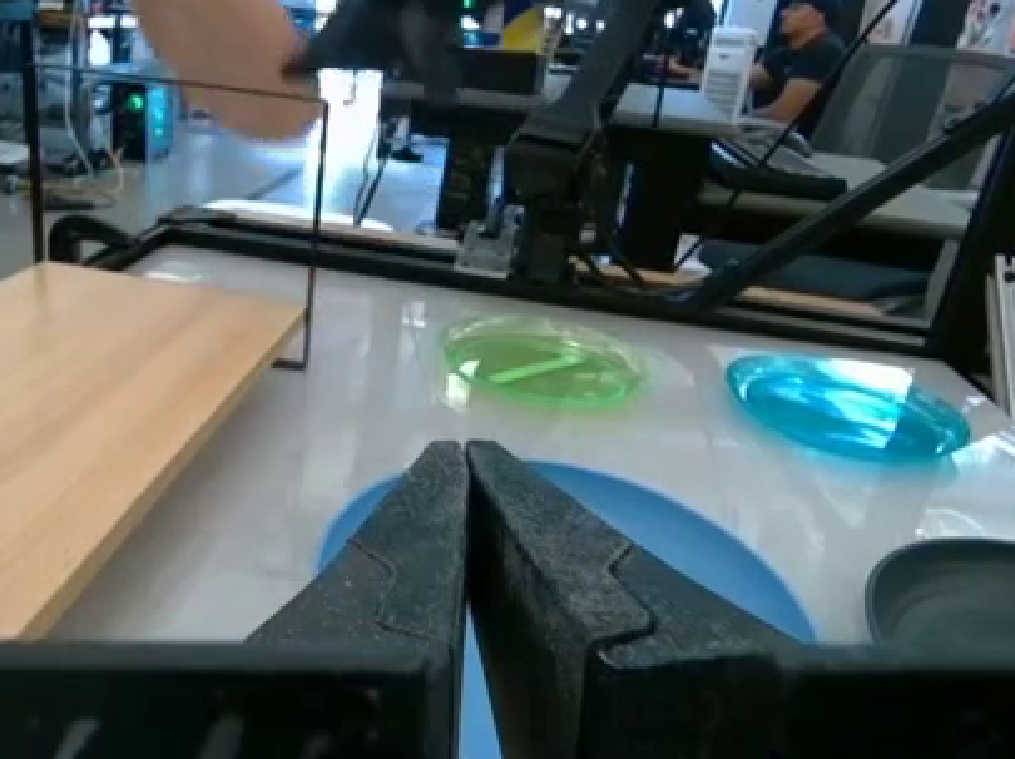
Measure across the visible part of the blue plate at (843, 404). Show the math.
True size ≈ 16.3 cm
Edges: (732, 392), (968, 425)
Size in pixels = √((968 − 732)² + (425 − 392)²) = 238 px
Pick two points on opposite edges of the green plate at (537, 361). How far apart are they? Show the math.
True size ≈ 15.2 cm
Edges: (444, 343), (645, 383)
Size in pixels = √((645 − 444)² + (383 − 343)²) = 205 px
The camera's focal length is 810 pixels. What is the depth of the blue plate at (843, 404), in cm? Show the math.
Distance = focal length × true size / size in pixels = 810 × 16.3 / 238 = 55.5 cm
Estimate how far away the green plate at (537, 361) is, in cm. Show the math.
Distance = focal length × true size / size in pixels = 810 × 15.2 / 205 = 60.1 cm
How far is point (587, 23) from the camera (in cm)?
73.9
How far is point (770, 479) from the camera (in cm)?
48.9
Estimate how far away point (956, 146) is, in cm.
65.8
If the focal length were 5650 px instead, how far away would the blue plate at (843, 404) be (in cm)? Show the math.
Distance = focal length × true size / size in pixels = 5650 × 16.3 / 238 = 387.0 cm
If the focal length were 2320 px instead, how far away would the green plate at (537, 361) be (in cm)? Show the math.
Distance = focal length × true size / size in pixels = 2320 × 15.2 / 205 = 172.0 cm
